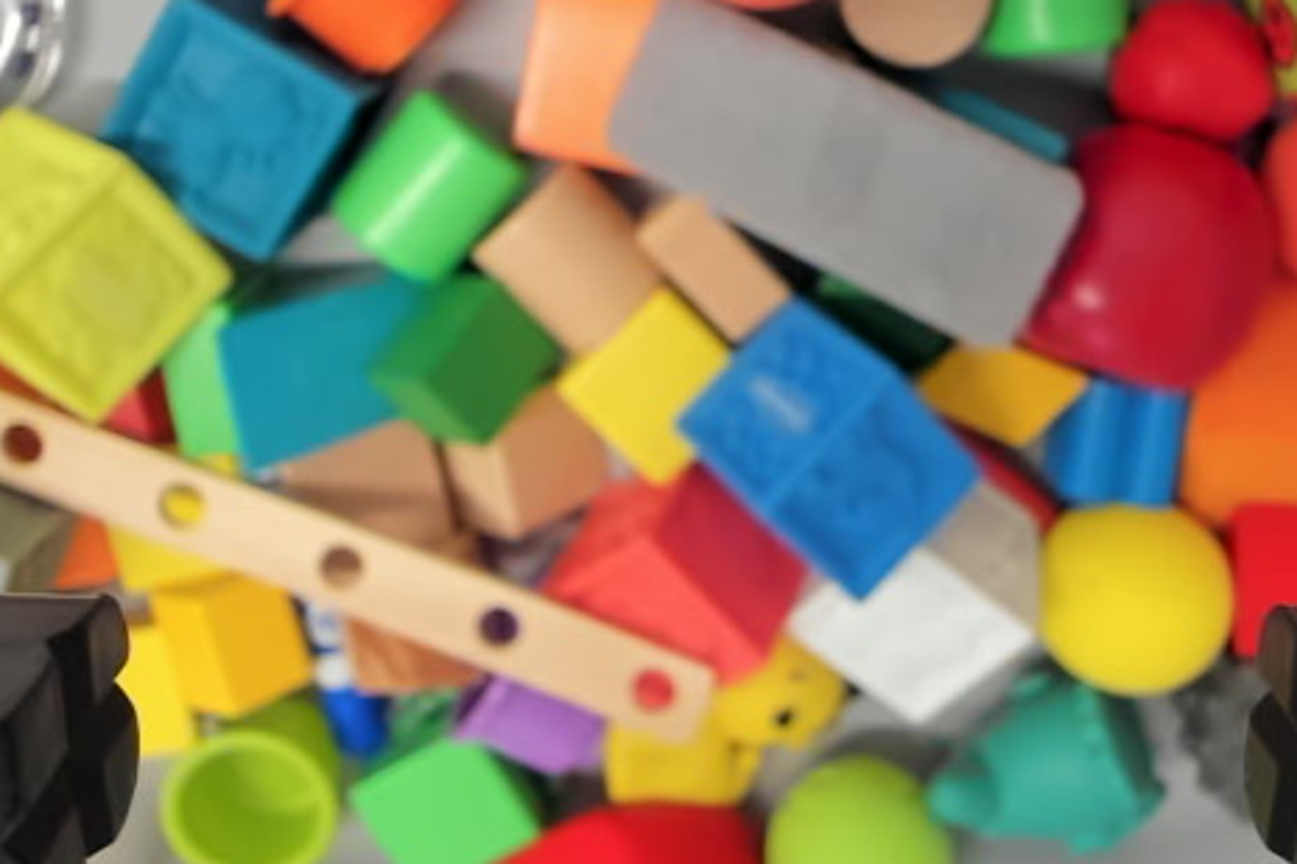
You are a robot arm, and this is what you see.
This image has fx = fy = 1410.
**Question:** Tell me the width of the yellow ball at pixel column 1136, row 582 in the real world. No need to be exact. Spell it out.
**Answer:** Fifty-seven millimetres.

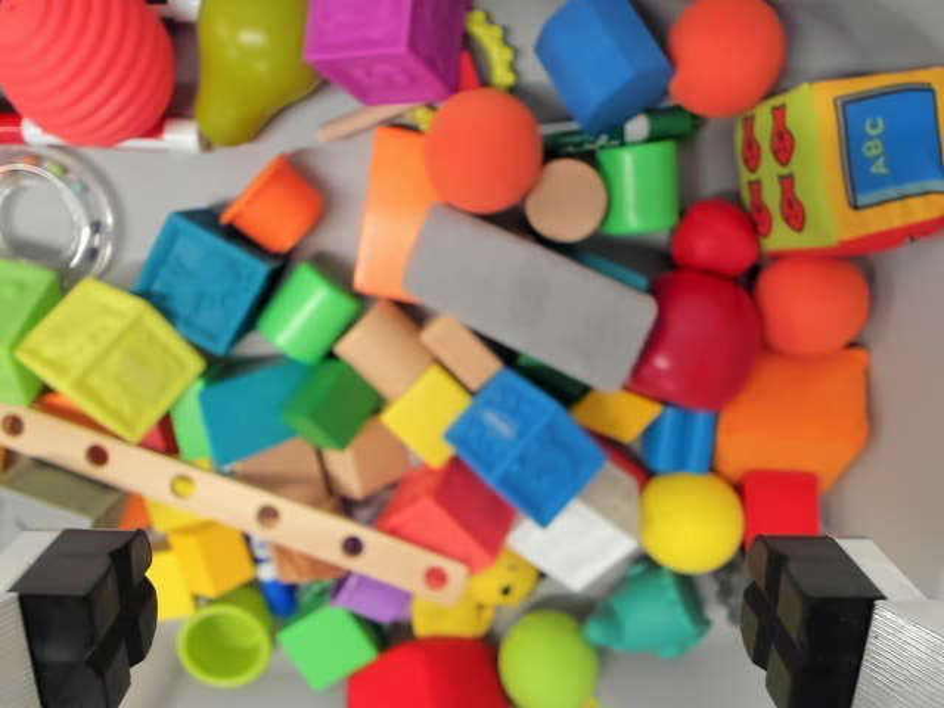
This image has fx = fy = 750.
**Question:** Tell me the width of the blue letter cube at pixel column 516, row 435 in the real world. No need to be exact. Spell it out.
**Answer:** Fifty-two millimetres.

